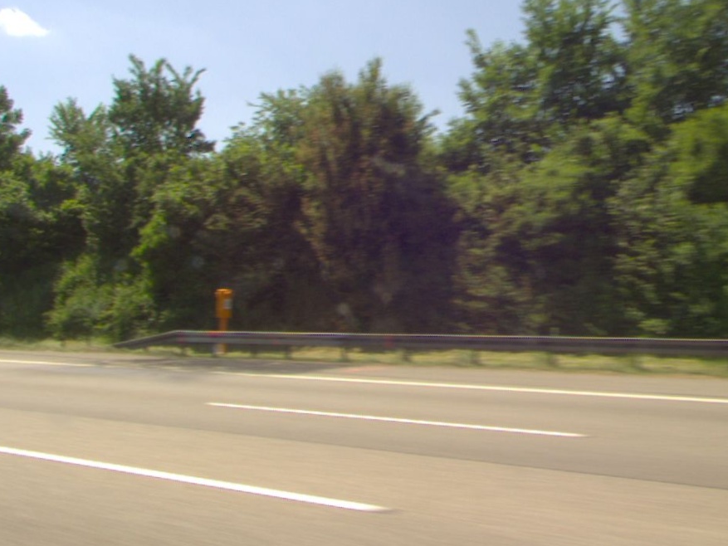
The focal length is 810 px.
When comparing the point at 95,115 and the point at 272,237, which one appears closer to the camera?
the point at 272,237

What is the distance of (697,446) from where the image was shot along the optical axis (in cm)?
803

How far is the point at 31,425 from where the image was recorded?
10.8m

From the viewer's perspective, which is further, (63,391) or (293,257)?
(293,257)

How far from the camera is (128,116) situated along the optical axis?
138 feet

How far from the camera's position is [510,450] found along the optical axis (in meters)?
8.16

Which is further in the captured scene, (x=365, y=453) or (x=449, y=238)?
(x=449, y=238)

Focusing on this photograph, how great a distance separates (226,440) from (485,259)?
18488mm

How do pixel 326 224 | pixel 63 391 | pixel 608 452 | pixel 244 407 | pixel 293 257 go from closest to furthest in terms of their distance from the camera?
pixel 608 452 < pixel 244 407 < pixel 63 391 < pixel 326 224 < pixel 293 257

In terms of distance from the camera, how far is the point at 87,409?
12198mm

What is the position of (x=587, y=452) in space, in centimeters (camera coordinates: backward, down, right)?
(-795, 174, 225)

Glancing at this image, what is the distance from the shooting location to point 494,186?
96.4 ft

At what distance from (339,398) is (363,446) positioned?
449cm

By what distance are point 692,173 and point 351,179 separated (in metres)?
12.2

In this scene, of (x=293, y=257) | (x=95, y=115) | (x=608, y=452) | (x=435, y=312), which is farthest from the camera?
(x=95, y=115)

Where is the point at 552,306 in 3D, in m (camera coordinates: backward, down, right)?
(-24.31, 0.98, 5.76)

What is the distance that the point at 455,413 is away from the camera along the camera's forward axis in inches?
431

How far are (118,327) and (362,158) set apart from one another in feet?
43.2

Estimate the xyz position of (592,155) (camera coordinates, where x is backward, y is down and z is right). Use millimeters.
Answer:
(-25855, -3665, 7428)

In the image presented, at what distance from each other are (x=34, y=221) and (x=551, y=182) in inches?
1131

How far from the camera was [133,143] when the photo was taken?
43874 mm

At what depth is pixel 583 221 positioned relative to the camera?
950 inches

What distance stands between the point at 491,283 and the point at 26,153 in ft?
109
